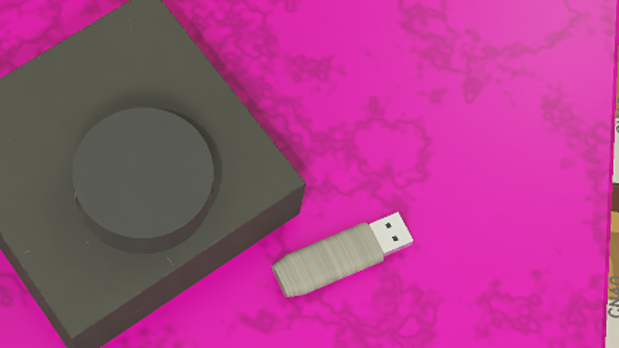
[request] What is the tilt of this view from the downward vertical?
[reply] approx. 23°
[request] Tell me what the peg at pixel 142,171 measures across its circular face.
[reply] approx. 4.7 cm
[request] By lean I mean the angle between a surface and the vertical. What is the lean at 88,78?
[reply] approx. 90°
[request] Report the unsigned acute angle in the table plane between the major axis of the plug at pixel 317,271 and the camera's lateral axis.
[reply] approx. 26°
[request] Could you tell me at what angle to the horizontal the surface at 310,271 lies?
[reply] approx. 1°
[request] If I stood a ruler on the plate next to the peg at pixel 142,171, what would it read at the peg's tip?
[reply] approx. 1.5 cm
